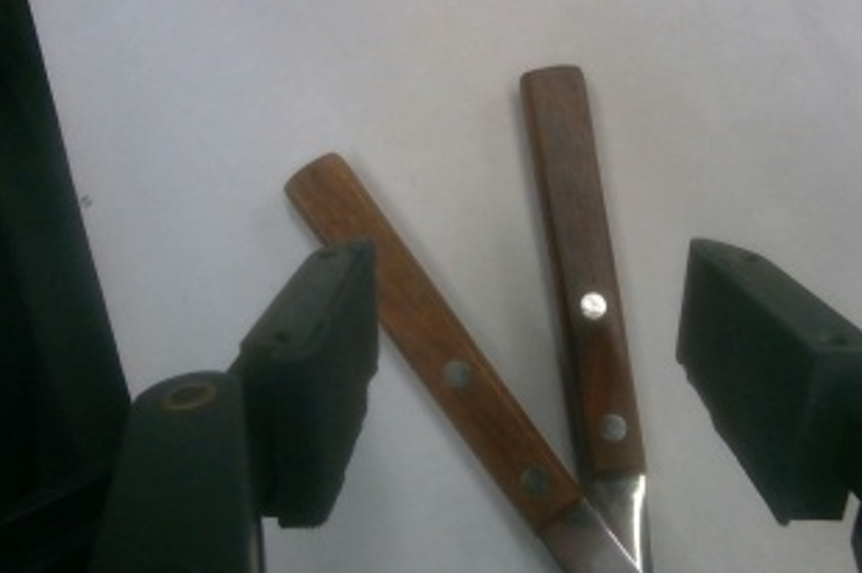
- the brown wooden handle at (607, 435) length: 9.6 cm.
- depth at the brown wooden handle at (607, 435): 13.1 cm.
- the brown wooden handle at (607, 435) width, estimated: 1.4 cm.
